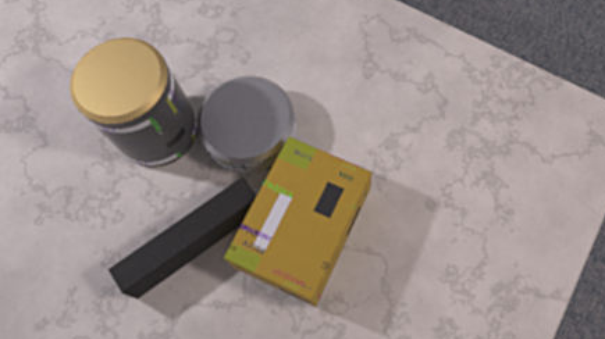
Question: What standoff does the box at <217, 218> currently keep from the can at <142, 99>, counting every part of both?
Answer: approximately 6.1 centimeters

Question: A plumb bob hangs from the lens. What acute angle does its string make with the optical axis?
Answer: approximately 19°

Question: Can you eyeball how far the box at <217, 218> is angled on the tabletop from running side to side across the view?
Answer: approximately 35°

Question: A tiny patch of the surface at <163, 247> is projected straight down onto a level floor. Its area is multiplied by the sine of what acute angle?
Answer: approximately 90°

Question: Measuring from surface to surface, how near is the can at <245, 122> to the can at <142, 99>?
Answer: approximately 0.6 centimeters

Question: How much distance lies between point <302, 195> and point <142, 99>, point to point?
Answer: approximately 14.4 centimeters

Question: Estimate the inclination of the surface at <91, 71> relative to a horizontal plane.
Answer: approximately 0°

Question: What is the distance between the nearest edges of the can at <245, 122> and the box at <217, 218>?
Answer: approximately 1.3 centimeters

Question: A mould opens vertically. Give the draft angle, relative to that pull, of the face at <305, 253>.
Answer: approximately 90°

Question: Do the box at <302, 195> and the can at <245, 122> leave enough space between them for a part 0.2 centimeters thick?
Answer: yes

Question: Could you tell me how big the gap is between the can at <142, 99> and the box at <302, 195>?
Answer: approximately 8.7 centimeters

